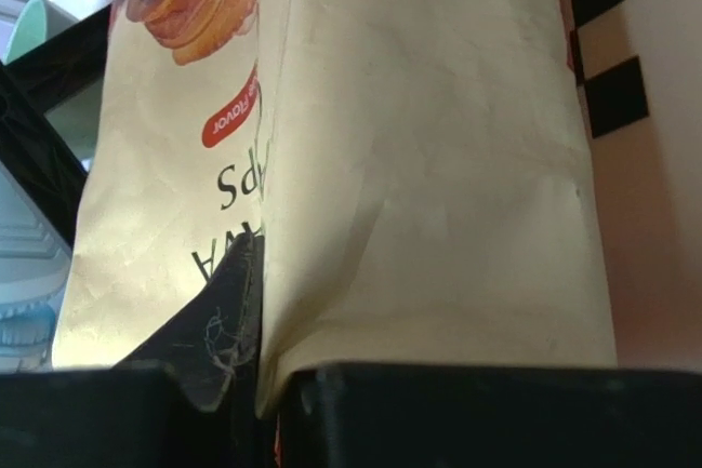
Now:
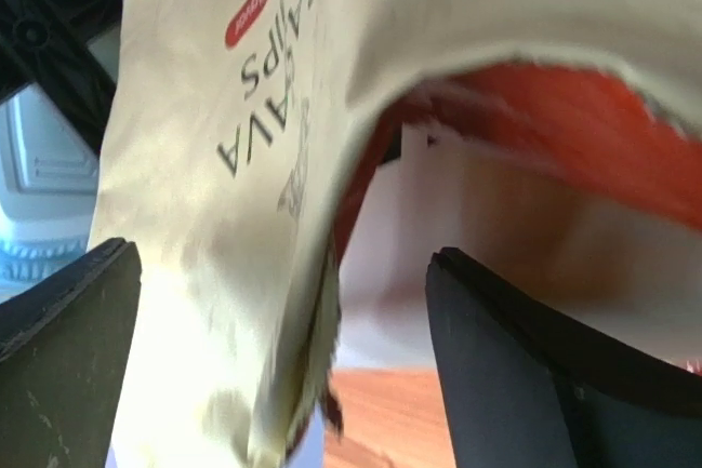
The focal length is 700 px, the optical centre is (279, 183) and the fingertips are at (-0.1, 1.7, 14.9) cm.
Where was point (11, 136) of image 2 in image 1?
out of view
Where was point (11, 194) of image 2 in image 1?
out of view
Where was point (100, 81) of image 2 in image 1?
[58, 152]
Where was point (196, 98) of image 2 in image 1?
[171, 190]
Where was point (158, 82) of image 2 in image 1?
[135, 159]
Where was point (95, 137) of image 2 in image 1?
[53, 206]
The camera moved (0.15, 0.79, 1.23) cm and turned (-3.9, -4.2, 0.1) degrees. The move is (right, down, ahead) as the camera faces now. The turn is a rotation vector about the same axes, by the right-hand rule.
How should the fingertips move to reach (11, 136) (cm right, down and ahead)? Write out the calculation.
Match in image 1: out of view, so can't triangulate
Depth by eye ≈ 35.8 cm
Right of the camera = (x - centre x) · depth / focal length = (11 - 279) · 35.8 / 700 = -13.7 cm
Down from the camera = (y - centre y) · depth / focal length = (136 - 183) · 35.8 / 700 = -2.4 cm
Offset = (right, down, depth) - fingertips = (-13.7, -2.4, 35.8) - (-0.1, 1.7, 14.9) = (-13.6, -4.1, 20.9) cm
Would the fingertips close on that exact spot? no
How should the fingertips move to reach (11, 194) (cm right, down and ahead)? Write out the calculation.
Match in image 1: out of view, so can't triangulate
Depth by eye ≈ 34.7 cm
Right of the camera = (x - centre x) · depth / focal length = (11 - 279) · 34.7 / 700 = -13.3 cm
Down from the camera = (y - centre y) · depth / focal length = (194 - 183) · 34.7 / 700 = 0.5 cm
Offset = (right, down, depth) - fingertips = (-13.3, 0.5, 34.7) - (-0.1, 1.7, 14.9) = (-13.2, -1.2, 19.8) cm
Would the fingertips close on that exact spot? no
